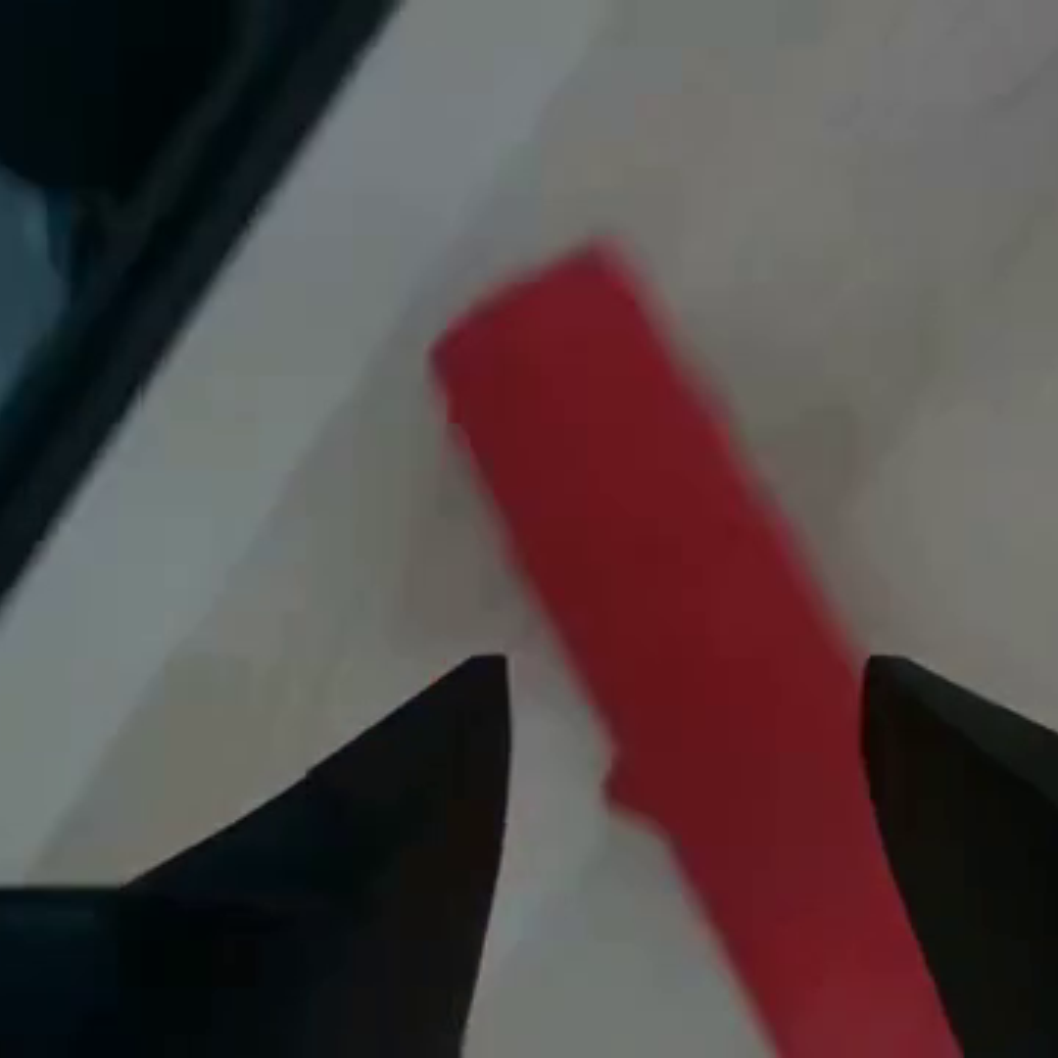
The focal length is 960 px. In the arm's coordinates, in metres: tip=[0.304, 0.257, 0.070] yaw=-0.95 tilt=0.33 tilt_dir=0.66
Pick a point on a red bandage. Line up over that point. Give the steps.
Red bandage: pixel (677, 739)
Spot straight below the gripper: (668, 647)
Error right in the picture ~ 0.002 m
Error up in the picture ~ -0.015 m
Picture right, in the arm's axes = (cos(yaw), sin(yaw)) = (cos(-0.95), sin(-0.95)) = (0.582, -0.813)
Picture up, in the arm's axes = (-sin(yaw), cos(yaw)) = (0.813, 0.582)
Move = error right * picture right + error up * picture up = 0.002 * (0.582, -0.813) + (-0.015) * (0.813, 0.582) = (-0.011, -0.010) m
Target = tip + move = (0.304, 0.257) + (-0.011, -0.010) = (0.293, 0.247) m
Length of the move = sqrt((-0.011)**2 + (-0.010)**2) = 0.015 m
Lined up before moving (within 0.02 m)? 0.015 < 0.02, so yes
